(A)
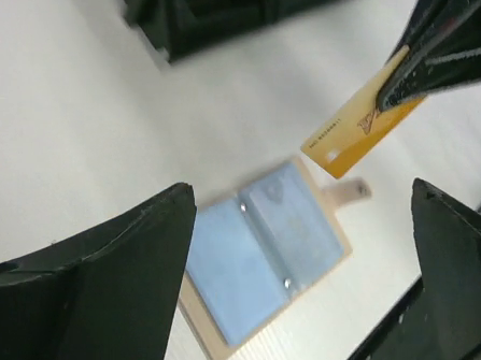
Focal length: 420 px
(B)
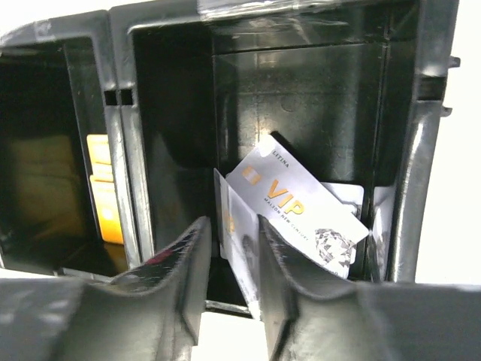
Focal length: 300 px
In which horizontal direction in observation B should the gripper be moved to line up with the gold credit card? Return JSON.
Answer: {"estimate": "left"}
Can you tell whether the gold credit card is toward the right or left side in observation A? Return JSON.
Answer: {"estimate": "right"}
